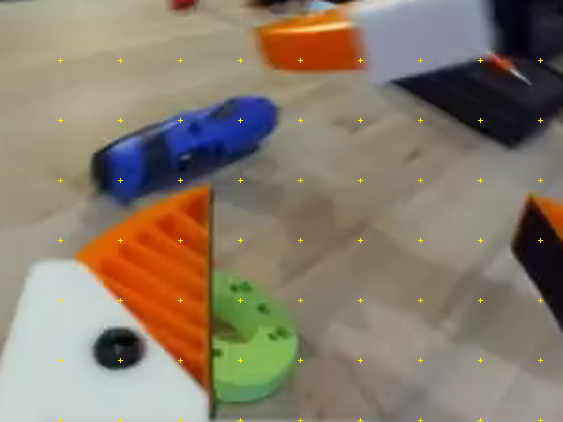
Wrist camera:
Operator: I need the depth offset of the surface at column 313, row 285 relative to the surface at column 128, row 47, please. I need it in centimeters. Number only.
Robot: -21.6
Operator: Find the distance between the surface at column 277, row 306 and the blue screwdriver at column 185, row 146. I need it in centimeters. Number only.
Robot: 15.4
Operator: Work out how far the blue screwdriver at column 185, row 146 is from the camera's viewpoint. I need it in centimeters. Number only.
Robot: 50.6
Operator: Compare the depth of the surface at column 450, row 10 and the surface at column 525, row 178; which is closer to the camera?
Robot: surface at column 450, row 10
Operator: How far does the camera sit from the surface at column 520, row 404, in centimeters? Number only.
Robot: 46.8
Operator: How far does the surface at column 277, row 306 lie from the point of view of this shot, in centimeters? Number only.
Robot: 41.8
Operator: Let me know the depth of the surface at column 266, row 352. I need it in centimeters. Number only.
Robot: 38.3
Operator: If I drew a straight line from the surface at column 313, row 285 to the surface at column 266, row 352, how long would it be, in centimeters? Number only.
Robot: 10.9
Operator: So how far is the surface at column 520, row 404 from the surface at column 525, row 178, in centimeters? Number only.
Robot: 36.6
